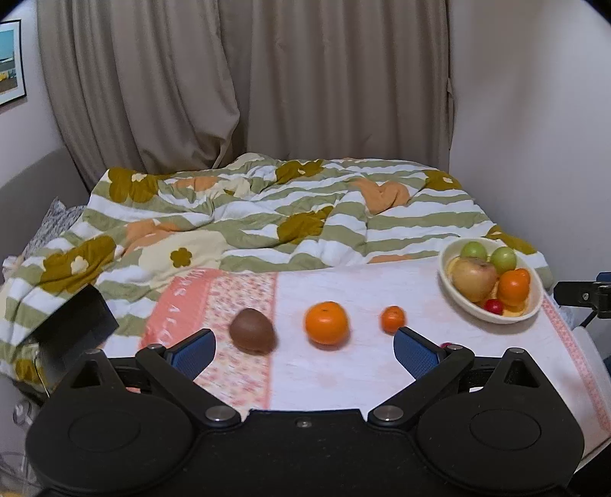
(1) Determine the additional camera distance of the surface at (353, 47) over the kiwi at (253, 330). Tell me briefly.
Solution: 28.2 in more distance.
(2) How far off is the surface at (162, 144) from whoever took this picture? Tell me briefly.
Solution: 47.4 in or so.
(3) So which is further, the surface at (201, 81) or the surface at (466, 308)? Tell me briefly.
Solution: That's the surface at (201, 81).
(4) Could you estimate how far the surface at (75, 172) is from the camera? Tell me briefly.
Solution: It's roughly 46.1 in from the lens.
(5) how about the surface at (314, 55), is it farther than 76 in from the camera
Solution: no
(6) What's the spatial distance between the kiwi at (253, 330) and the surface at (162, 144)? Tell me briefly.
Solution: roughly 50.5 in
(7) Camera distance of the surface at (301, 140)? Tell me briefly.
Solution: 55.1 in.
